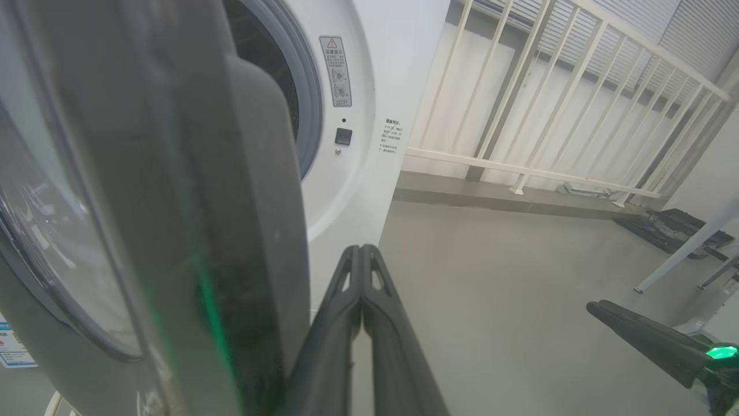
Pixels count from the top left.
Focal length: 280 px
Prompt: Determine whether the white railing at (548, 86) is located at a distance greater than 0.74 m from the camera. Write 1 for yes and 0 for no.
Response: 1

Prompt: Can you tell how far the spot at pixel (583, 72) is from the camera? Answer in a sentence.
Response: The distance from the camera to the spot at pixel (583, 72) is 1.25 m.

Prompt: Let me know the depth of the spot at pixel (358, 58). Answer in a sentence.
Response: Along the camera's viewing axis, the spot at pixel (358, 58) is 0.34 m out.

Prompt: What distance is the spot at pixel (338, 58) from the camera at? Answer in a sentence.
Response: Looking through the camera, the spot at pixel (338, 58) is about 0.34 m away.

